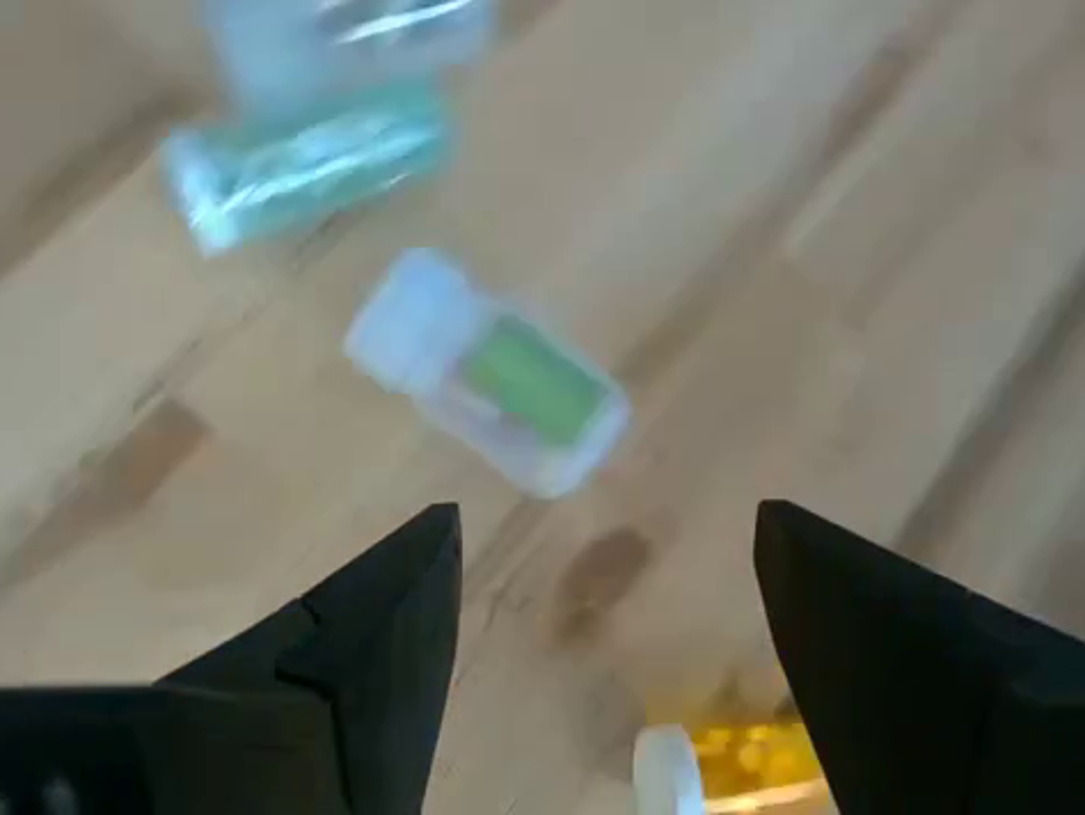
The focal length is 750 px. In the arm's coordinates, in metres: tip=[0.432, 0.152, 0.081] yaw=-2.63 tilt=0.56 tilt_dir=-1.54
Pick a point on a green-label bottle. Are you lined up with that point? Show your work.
Green-label bottle: pixel (488, 401)
Spot straight below the gripper: (500, 518)
Gap right in the picture ≈ -0.009 m
Gap up in the picture ≈ 0.026 m
Picture right, in the arm's axes = (cos(yaw), sin(yaw)) = (cos(-2.63), sin(-2.63)) = (-0.872, -0.490)
Picture up, in the arm's axes = (-sin(yaw), cos(yaw)) = (0.490, -0.872)
Move = gap right × picture right + gap up × picture up = -0.009 × (-0.872, -0.490) + 0.026 × (0.490, -0.872) = (0.021, -0.018) m
New position = tip + move = (0.432, 0.152) + (0.021, -0.018) = (0.453, 0.134) m
Distance to move = √(0.021² + (-0.018)²) = 0.028 m
Lined up (within 0.02 m)? 0.028 ≥ 0.02, so no
